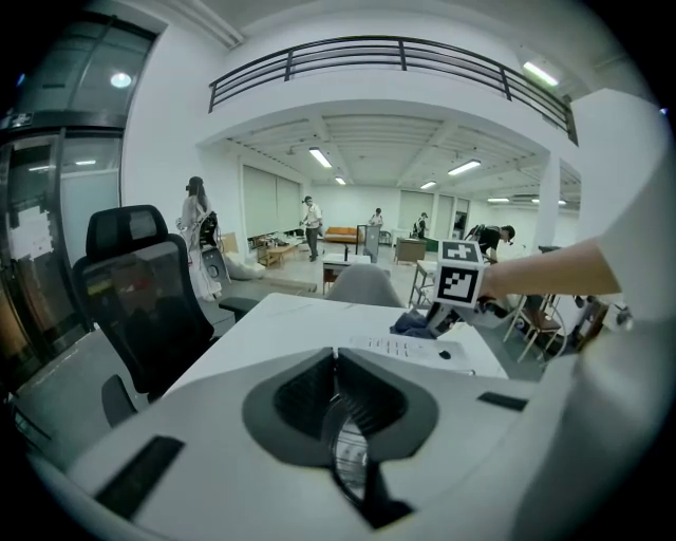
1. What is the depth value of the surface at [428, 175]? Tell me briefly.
About 4.08 meters from the camera.
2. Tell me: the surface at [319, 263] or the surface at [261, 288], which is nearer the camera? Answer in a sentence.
It looks like the surface at [261, 288] is nearer.
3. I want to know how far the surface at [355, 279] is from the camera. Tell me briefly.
Looks like 0.85 meters.
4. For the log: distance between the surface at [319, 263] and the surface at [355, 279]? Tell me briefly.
roughly 3.26 meters
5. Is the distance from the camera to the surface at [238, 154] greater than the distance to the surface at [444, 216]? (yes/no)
No
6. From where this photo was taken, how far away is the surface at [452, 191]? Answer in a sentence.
I'd say 4.39 meters.
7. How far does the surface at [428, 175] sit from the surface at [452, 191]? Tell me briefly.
Estimated: 1.19 meters.
